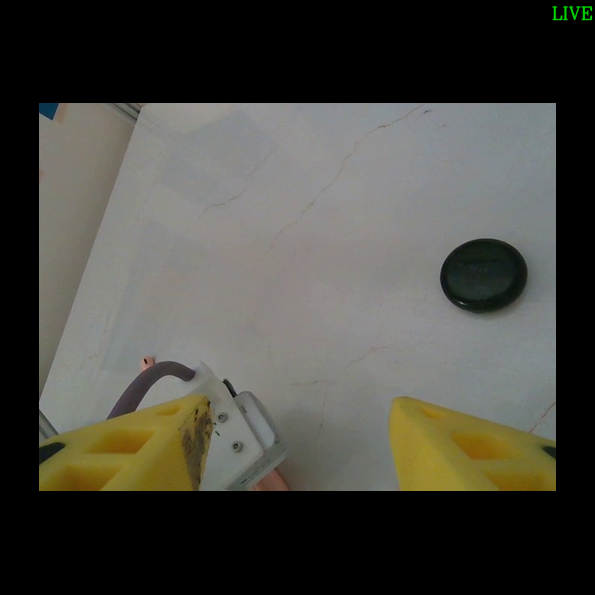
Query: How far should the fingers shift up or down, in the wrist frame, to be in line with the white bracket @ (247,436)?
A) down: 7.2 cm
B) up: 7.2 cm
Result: A)
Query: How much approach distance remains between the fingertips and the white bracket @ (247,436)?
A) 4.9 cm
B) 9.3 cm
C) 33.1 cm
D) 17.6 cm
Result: A)
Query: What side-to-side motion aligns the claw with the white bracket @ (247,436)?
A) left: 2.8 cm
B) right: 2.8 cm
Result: A)
